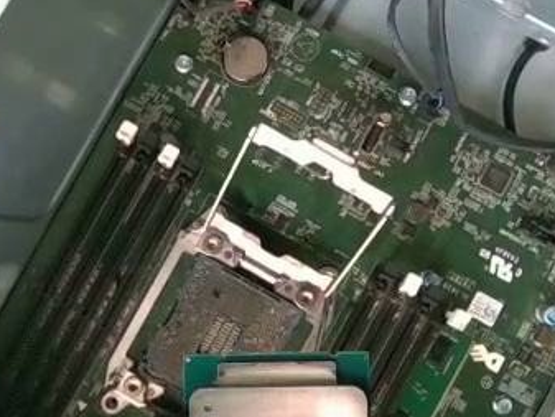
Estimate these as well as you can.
Out of the case wall seen at (33, 99) and pixel (437, 205), closest to the camera is the case wall seen at (33, 99).
Of the cpu cover seen at (287, 144) and pixel (99, 17), the shallower in depth is pixel (99, 17).
In this image, the depth of pixel (231, 254) is roughly 0.283 metres.
The 3D distance between the case wall seen at (33, 99) and the cpu cover seen at (287, 144) comes to 0.118 metres.
The distance between the lens and pixel (121, 192) is 0.286 metres.
Pixel (195, 74) lies at a distance from pixel (231, 254) of about 0.082 metres.
Pixel (465, 208) sits 0.293 metres from the camera.
